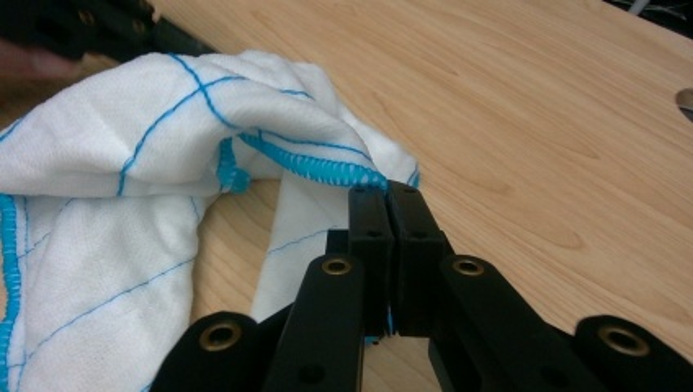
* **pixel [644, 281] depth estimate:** 163 millimeters
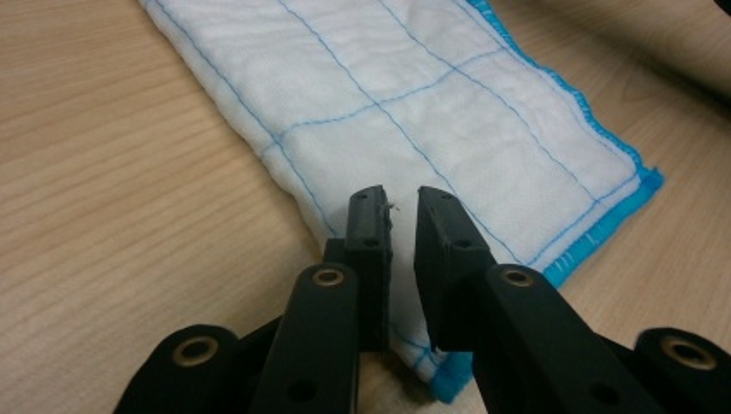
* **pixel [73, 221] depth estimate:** 107 millimeters
